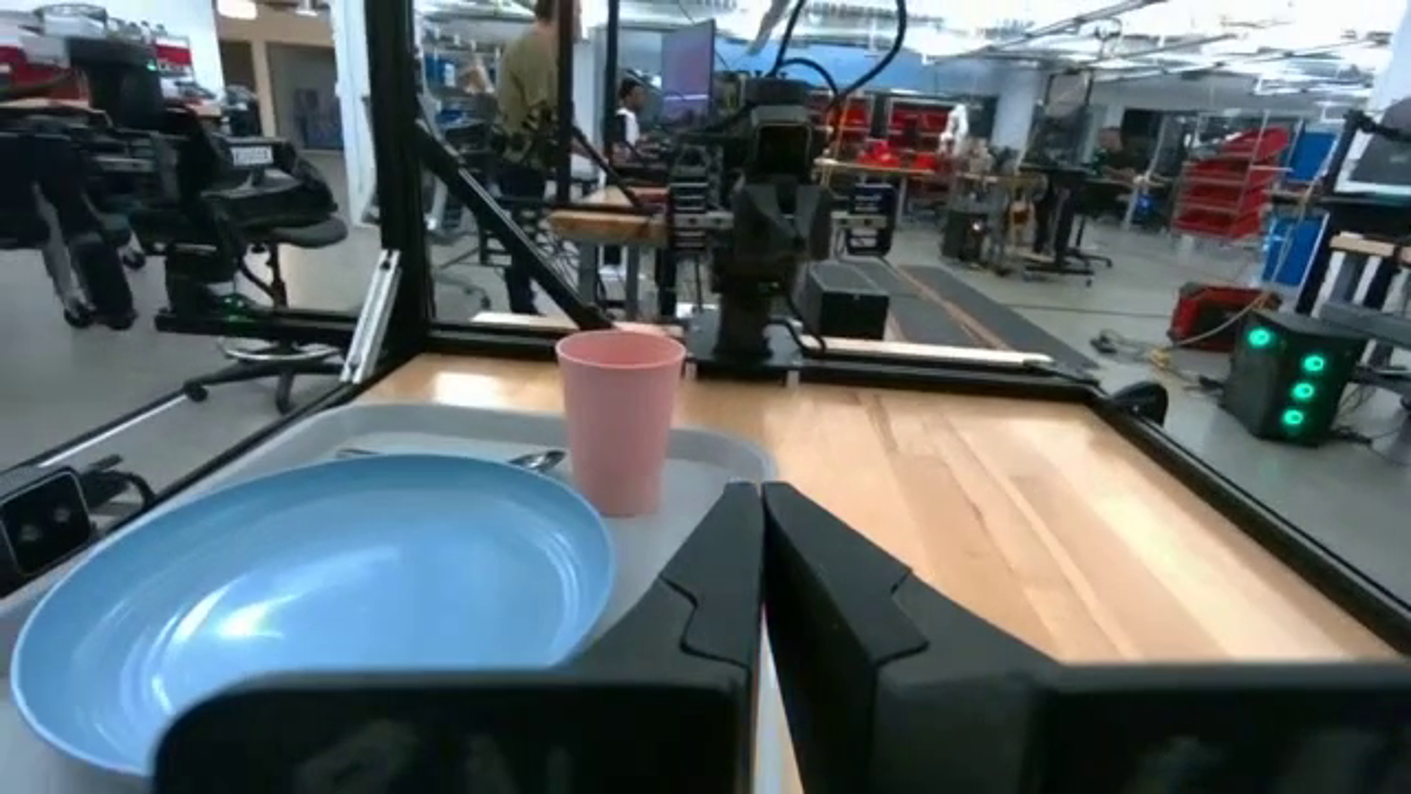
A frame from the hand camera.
Please tell me how long the cup at pixel <633, 420> is. Use centimetres.

12.5 cm.

Estimate the cup at pixel <633, 420>'s real width, not how big it looks in the image. Use centimetres.

6.6 cm.

Okay, the olive shirt at pixel <525, 87> versus the plate at pixel <389, 563>: which one's closer to the camera?

The plate.

